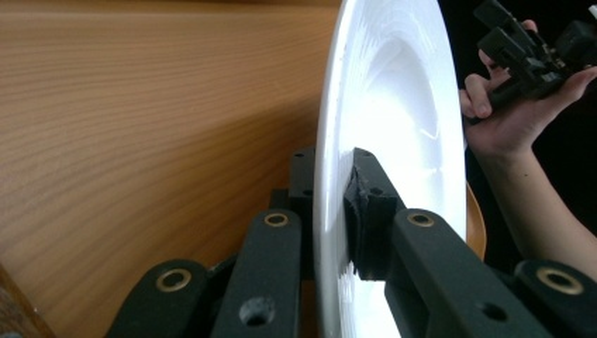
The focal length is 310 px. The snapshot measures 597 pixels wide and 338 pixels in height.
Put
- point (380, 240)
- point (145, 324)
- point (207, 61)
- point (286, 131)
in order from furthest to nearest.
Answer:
point (286, 131) → point (207, 61) → point (380, 240) → point (145, 324)

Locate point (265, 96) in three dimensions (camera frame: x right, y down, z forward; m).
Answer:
(-0.018, -0.039, 0.163)

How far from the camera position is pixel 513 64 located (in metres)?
0.316

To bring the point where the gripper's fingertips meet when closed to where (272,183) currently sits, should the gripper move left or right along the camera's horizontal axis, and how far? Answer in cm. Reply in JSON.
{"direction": "left", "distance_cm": 2.2}

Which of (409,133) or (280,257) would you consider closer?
(280,257)

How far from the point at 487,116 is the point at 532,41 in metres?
0.096

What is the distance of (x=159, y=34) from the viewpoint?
0.128 m

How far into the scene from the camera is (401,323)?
71 mm

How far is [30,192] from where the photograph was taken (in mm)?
84

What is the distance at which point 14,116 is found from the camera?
0.087m

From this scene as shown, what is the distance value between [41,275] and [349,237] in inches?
3.29

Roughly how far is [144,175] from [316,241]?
0.227 feet

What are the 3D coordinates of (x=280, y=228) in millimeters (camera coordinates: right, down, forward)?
(-4, 14, 71)

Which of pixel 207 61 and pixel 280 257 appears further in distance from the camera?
pixel 207 61

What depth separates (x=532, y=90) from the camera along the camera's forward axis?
0.334 m

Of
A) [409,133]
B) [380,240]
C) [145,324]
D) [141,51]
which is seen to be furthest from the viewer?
[409,133]

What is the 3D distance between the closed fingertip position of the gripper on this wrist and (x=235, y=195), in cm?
4.2

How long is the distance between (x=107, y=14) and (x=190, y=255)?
0.096m

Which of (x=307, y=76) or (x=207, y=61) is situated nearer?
(x=207, y=61)

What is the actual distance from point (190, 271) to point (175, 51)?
105mm

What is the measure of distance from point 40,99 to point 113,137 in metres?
0.022

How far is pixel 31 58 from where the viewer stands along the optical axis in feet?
0.307

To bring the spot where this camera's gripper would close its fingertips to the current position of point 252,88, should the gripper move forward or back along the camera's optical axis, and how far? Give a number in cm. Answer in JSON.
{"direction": "forward", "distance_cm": 4.6}

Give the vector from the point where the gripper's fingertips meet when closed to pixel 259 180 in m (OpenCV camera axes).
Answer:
(-0.028, 0.003, 0.031)

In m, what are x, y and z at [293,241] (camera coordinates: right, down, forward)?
(-0.001, 0.016, 0.067)

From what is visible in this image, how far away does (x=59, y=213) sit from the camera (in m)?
0.087

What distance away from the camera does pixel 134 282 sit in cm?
9.5
